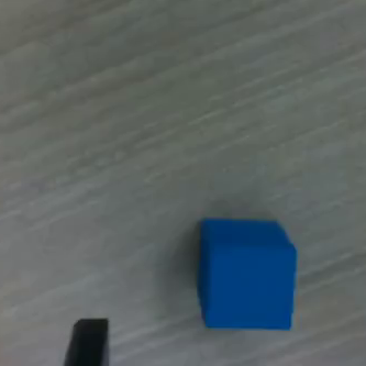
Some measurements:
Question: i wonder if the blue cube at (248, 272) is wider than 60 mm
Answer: No.

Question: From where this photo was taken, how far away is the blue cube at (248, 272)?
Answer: 0.195 m.

